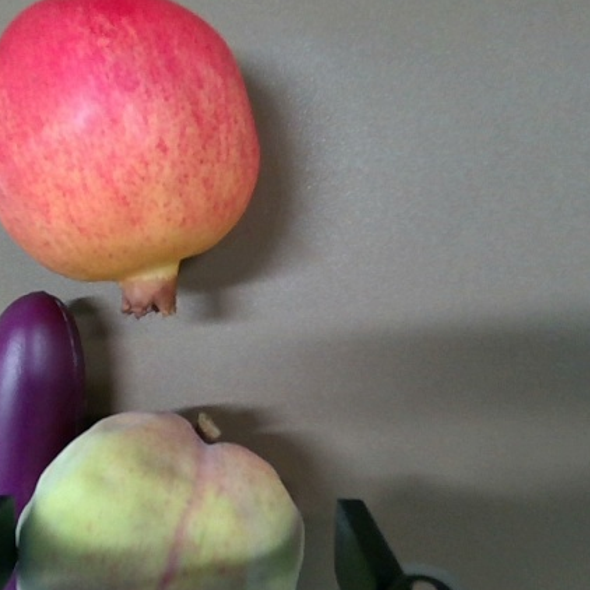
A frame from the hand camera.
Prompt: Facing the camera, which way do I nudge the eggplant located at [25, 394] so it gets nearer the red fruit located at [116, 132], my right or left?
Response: left

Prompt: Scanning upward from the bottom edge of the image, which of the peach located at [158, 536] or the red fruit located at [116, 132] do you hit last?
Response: the red fruit

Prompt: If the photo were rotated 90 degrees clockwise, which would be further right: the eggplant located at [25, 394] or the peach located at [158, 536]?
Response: the eggplant

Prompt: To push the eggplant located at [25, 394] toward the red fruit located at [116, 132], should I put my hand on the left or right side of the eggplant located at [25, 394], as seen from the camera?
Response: left

